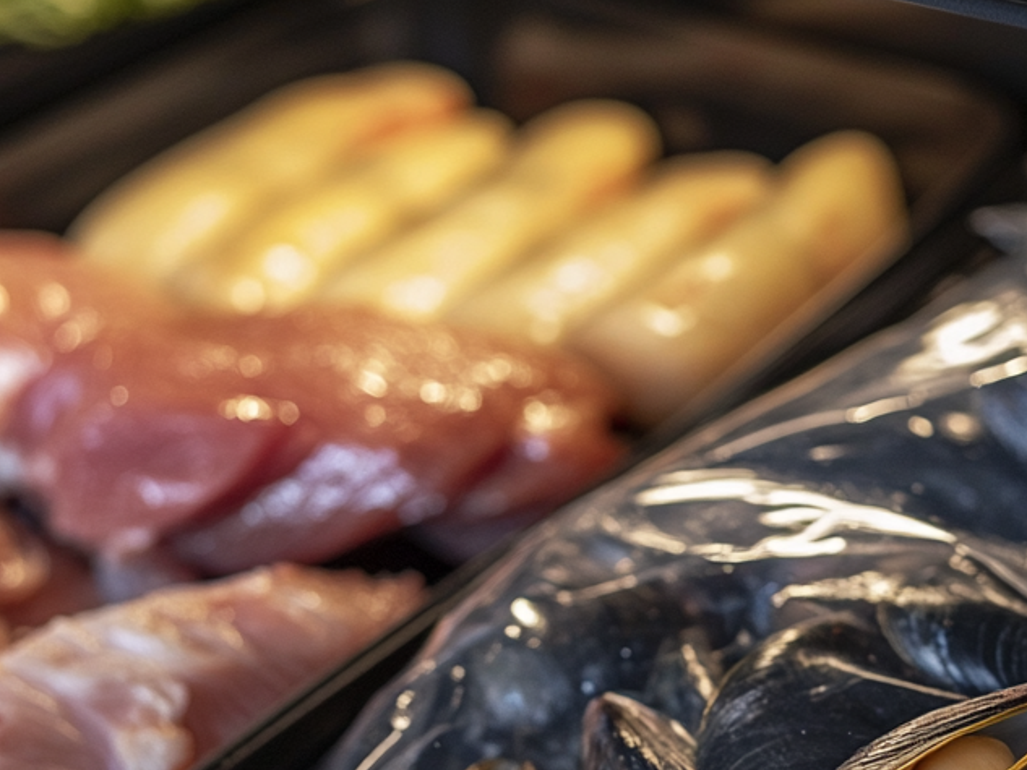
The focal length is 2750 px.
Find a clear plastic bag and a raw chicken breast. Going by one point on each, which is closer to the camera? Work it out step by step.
Clear plastic bag: at (862, 637), depth ≈ 49.8 cm
Raw chicken breast: at (302, 436), depth ≈ 63.2 cm
Depths: 49.8 < 63.2
Closer to the camera: clear plastic bag
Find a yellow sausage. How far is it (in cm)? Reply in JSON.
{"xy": [257, 162], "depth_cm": 80.1}
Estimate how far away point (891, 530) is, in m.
0.538
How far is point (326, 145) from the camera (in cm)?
81.2
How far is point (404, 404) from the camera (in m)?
0.638
